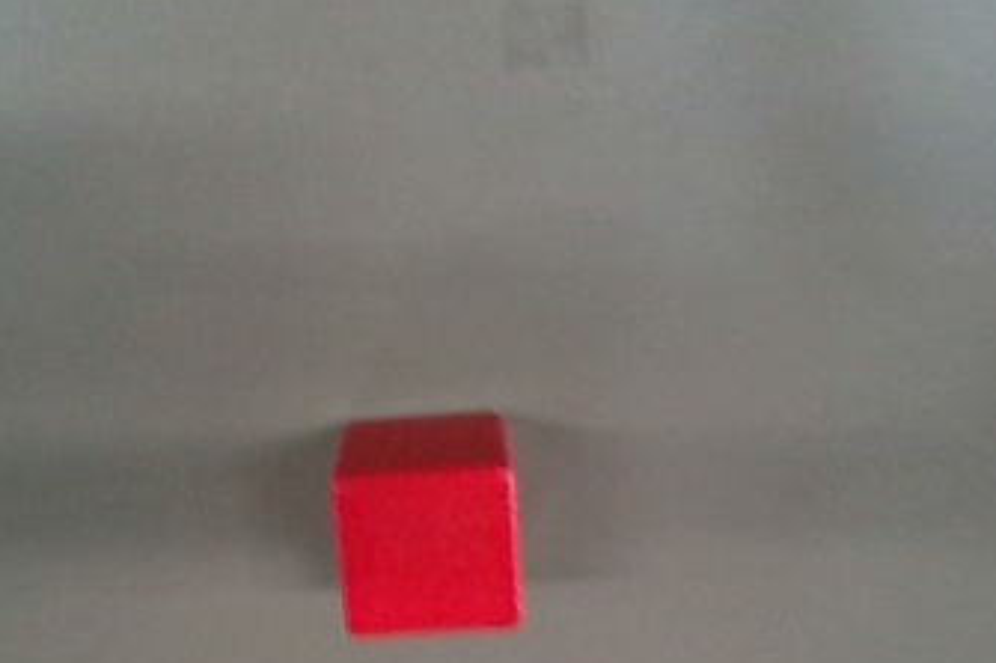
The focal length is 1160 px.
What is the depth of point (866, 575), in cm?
37.1
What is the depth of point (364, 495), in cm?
31.2
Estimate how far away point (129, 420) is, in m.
0.352
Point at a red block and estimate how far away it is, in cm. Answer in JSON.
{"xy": [426, 483], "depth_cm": 31.1}
